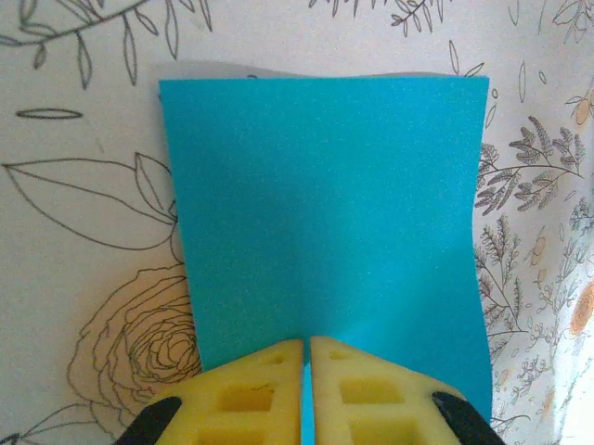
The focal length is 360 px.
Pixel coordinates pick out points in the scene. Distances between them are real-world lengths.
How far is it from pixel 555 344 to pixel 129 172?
254 millimetres

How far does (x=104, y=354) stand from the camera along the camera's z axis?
0.066 m

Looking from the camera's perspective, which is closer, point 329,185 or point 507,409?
point 329,185

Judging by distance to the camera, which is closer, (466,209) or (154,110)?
(154,110)

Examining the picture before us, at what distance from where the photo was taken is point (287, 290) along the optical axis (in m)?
0.086

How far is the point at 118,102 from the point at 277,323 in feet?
0.190

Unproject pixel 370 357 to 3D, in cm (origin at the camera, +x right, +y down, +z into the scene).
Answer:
(1.5, 2.9, 7.8)

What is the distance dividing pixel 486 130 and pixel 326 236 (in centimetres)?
6.9

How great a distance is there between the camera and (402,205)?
0.326ft

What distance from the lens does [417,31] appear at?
0.290 ft

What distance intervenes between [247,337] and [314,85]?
0.058 metres

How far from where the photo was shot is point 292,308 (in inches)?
3.48

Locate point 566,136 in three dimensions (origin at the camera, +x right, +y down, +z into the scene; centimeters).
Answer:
(11.2, -3.6, 15.0)

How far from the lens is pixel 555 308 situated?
199 millimetres

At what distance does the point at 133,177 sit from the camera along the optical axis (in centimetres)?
6.1

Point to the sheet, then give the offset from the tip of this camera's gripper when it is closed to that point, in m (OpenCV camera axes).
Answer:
(325, 204), offset (0.004, -0.039, -0.008)

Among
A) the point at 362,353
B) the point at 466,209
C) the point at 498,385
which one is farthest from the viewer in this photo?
the point at 498,385

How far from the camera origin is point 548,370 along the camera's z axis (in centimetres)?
22.2
